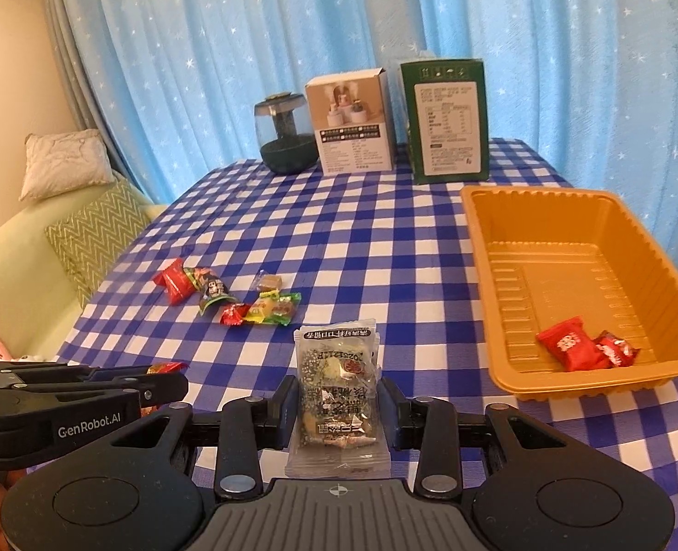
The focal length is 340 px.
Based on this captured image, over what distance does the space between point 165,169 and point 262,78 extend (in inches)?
25.28

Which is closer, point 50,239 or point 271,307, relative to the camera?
point 271,307

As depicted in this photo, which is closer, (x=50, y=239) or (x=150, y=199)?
(x=50, y=239)

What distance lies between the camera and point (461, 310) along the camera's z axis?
0.318 m

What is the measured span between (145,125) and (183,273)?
1119 millimetres

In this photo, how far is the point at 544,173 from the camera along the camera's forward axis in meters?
0.511

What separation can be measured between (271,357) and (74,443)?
237 millimetres

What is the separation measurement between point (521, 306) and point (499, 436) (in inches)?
10.81

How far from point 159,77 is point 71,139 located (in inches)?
21.41

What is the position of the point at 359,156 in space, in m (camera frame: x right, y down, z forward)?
(0.037, -0.220, 0.612)

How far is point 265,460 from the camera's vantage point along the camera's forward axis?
22.9cm

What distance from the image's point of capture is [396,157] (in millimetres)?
647

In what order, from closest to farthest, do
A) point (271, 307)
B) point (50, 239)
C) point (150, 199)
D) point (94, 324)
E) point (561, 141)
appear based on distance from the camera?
point (271, 307)
point (94, 324)
point (561, 141)
point (50, 239)
point (150, 199)

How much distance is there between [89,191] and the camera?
111.8cm

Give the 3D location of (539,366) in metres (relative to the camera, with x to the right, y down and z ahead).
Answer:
(0.170, 0.074, 0.248)

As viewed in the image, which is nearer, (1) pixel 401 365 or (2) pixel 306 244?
(1) pixel 401 365

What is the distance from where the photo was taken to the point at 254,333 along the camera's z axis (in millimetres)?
346

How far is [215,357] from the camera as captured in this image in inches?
12.93

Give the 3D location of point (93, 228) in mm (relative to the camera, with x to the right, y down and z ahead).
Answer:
(-933, -200, 1058)

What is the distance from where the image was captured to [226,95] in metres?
0.958

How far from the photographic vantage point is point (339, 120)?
576 mm

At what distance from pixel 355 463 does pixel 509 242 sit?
13.66 inches

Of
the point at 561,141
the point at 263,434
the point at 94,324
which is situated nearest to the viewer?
the point at 263,434
